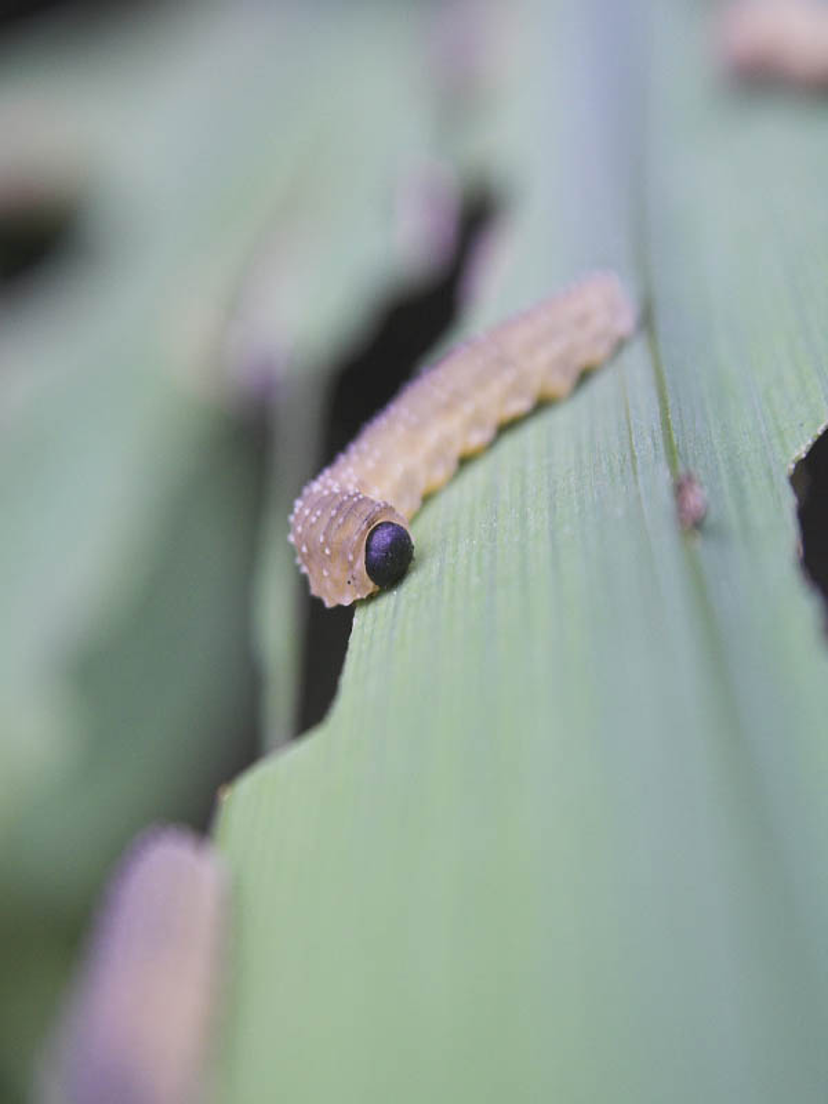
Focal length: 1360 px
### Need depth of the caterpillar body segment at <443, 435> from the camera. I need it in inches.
1.7 inches

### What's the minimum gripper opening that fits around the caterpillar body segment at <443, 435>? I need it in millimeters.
3 millimeters

